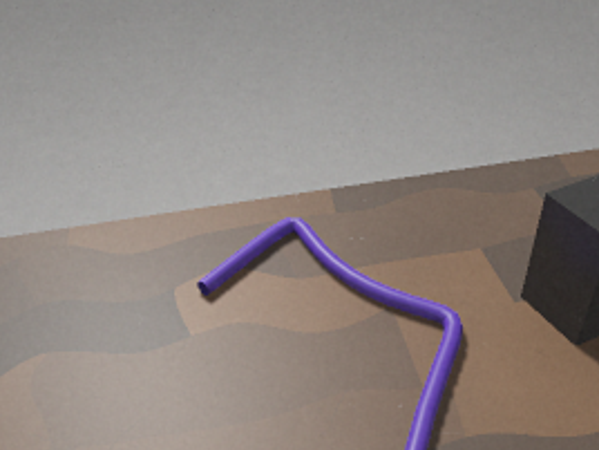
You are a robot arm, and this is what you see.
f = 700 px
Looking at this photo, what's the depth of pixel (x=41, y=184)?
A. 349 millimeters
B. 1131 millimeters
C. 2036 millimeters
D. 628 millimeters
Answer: C.
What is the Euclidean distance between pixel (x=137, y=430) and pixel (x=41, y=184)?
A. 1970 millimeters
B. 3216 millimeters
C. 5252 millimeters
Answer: A.
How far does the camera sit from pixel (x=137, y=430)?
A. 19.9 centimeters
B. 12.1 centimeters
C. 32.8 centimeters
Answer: A.
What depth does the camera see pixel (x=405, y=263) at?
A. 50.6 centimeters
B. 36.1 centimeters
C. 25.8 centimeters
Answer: C.
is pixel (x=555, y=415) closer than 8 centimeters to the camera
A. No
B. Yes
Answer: A.
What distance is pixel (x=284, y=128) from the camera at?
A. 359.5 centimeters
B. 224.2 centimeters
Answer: B.
